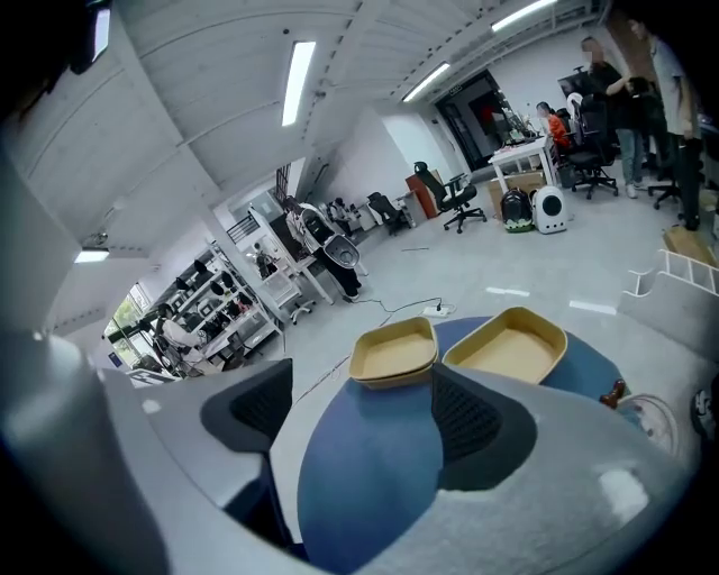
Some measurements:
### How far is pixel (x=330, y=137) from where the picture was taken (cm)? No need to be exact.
308cm

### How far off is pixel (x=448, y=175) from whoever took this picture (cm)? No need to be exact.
339cm

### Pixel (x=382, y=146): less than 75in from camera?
no

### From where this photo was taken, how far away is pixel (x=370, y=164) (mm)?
3555mm

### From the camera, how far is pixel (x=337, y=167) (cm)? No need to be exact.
438cm

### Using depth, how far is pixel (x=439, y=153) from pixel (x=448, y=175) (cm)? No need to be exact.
59cm

